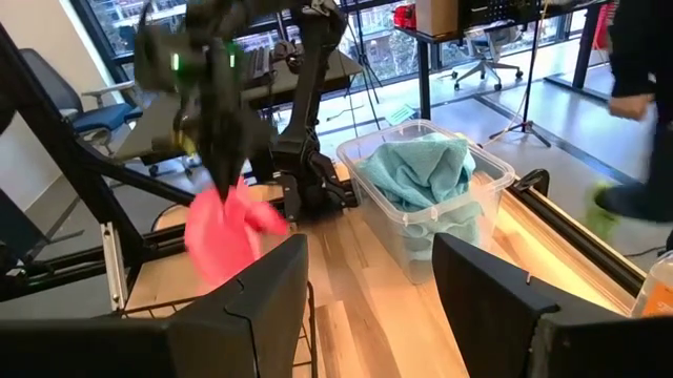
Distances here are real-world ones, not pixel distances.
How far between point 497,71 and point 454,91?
1.792 ft

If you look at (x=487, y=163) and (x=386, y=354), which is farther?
(x=487, y=163)

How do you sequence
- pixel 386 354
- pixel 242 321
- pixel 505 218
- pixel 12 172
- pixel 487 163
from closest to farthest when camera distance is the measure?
1. pixel 242 321
2. pixel 386 354
3. pixel 487 163
4. pixel 505 218
5. pixel 12 172

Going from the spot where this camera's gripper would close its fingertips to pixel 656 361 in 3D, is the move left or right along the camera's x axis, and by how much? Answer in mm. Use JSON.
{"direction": "right", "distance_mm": 25}

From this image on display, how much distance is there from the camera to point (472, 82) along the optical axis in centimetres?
348.1

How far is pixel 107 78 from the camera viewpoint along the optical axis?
3067 mm

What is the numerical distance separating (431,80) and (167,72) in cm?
354.9

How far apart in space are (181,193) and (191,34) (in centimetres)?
30.9

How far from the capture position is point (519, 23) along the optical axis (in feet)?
6.88

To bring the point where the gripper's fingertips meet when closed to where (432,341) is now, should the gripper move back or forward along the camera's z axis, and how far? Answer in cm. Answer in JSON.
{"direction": "forward", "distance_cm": 32.6}

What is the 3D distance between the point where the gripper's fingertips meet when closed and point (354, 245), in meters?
0.51

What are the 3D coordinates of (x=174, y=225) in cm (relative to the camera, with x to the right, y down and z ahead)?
(-36.9, 8.0, 73.9)

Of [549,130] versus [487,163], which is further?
[549,130]

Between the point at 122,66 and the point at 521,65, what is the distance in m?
3.84

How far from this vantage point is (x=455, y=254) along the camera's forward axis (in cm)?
8.8

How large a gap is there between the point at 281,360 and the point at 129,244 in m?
0.69

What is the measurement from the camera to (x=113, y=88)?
8.730 feet

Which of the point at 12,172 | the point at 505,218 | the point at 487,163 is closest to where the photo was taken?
the point at 487,163

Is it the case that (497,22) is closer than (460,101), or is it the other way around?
(497,22)

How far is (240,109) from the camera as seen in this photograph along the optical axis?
0.45m

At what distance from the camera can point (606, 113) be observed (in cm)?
256.4

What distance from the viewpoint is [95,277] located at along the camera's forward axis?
0.69 metres

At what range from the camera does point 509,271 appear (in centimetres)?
7.7

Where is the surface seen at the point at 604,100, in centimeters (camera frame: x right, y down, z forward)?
(213.3, -72.5, 274.8)

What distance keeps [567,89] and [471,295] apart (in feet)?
12.03

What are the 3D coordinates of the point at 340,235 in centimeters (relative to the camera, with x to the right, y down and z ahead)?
(-0.5, 8.8, 63.9)

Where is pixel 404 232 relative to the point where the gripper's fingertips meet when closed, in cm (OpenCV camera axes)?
(7.1, 4.0, 34.5)
